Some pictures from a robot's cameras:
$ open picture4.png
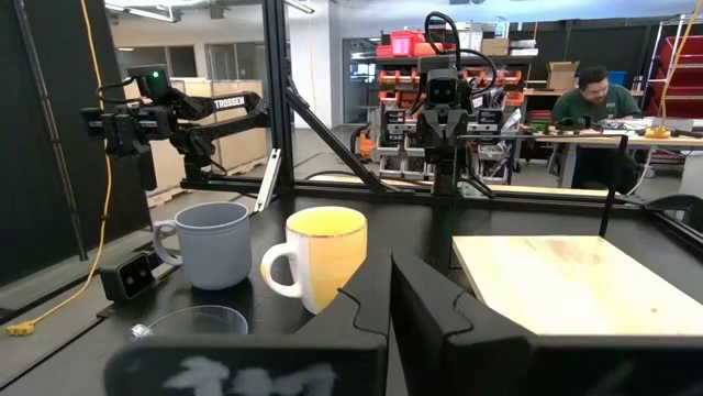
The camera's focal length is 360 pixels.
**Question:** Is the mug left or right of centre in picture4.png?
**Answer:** left

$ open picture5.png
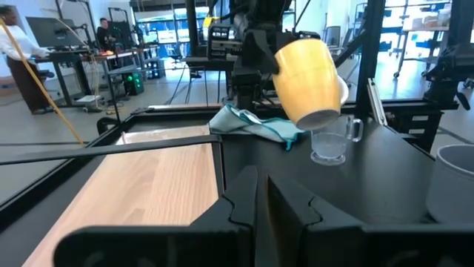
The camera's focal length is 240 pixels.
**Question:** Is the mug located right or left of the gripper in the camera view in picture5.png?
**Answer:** right

